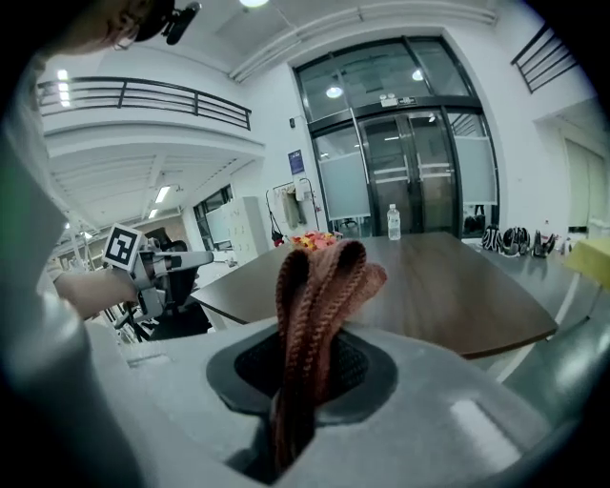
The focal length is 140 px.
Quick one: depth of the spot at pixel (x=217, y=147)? Around 1.88 m.
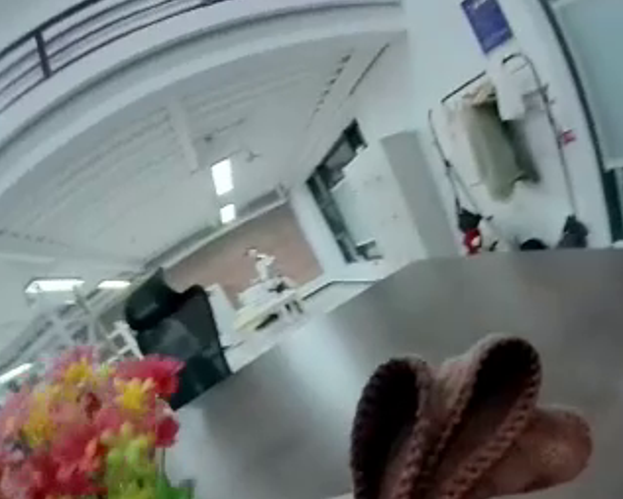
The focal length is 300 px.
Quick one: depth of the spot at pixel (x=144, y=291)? Around 1.21 m.
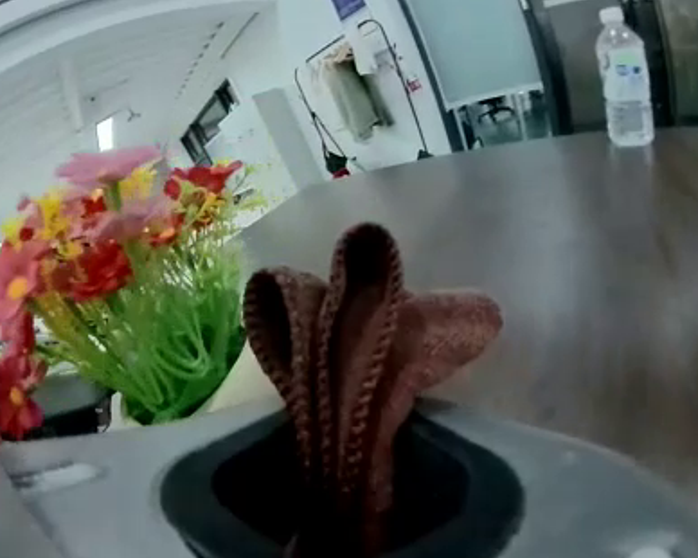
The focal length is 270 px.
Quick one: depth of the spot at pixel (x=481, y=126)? Around 2.17 m.
